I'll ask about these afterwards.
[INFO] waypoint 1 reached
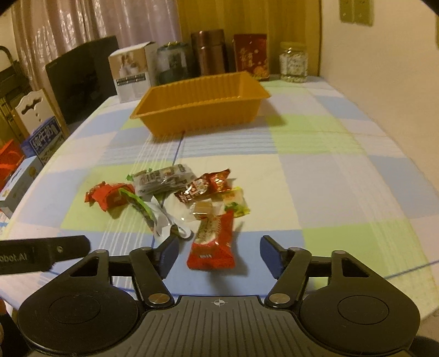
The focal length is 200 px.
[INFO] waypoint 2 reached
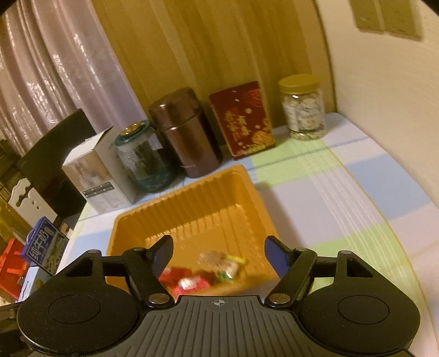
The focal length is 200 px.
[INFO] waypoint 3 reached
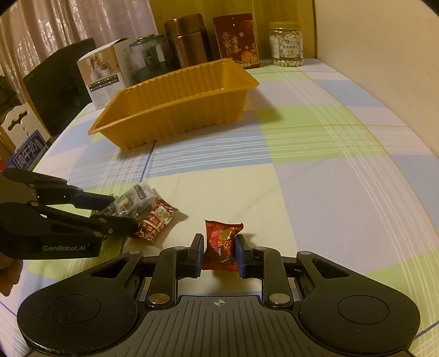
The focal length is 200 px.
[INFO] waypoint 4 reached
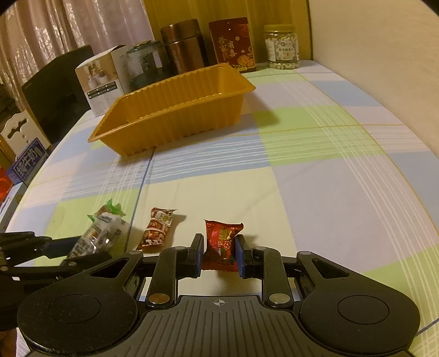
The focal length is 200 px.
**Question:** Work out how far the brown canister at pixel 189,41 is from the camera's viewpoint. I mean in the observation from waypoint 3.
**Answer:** The depth is 0.443 meters.

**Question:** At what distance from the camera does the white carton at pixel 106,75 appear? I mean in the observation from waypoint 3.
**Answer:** 0.461 meters from the camera.

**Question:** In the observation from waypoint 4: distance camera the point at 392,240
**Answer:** The depth is 0.144 meters.

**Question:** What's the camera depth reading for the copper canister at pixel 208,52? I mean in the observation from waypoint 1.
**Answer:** Its depth is about 0.539 meters.

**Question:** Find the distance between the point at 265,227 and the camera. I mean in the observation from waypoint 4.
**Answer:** It's 0.191 meters away.

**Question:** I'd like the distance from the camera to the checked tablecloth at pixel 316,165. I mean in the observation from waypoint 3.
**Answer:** Depth: 0.228 meters.

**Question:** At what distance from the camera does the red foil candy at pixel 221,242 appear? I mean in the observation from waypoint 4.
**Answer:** I'd say 0.139 meters.

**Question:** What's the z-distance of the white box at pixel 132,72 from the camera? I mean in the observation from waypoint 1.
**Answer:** It's roughly 0.545 meters from the lens.

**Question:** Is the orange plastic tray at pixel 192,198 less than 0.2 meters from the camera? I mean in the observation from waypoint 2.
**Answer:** no

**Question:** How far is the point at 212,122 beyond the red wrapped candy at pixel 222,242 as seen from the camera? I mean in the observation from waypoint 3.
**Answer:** The point at 212,122 sits 0.178 meters further back.

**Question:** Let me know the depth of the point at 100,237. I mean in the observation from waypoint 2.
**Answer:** Maybe 0.452 meters.

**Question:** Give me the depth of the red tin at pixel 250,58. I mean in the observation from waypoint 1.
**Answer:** I'd estimate 0.557 meters.

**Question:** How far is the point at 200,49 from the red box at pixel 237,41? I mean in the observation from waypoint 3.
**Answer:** Roughly 0.105 meters in a straight line.

